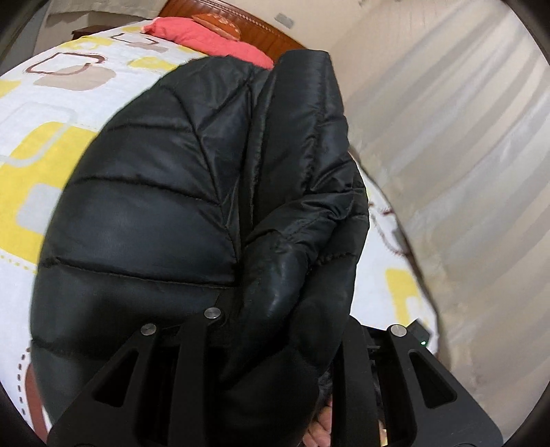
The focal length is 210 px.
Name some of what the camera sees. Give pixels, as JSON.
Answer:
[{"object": "black quilted puffer jacket", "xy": [165, 193]}, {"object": "red pillow", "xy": [210, 38]}]

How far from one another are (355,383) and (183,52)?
1082mm

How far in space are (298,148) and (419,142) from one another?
2.647 ft

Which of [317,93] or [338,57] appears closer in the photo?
[317,93]

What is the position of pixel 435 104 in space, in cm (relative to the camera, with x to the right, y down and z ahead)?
(65.4, -47.9, 57.8)

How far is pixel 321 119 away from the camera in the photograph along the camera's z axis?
11.8 centimetres

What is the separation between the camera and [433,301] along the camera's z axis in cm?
49.2

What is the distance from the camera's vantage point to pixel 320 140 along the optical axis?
0.380 feet

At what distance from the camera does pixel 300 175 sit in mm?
114

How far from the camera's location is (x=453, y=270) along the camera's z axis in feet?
1.491

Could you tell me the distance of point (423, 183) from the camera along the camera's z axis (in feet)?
2.020

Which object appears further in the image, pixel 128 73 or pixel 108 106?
pixel 128 73

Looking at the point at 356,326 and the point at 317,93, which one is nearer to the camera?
the point at 356,326

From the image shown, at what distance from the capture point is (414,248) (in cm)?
59.0

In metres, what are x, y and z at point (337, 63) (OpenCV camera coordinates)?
(0.465, -1.162, 1.194)

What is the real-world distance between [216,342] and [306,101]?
0.138 metres

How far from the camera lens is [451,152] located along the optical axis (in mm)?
520

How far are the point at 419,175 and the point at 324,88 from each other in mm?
718
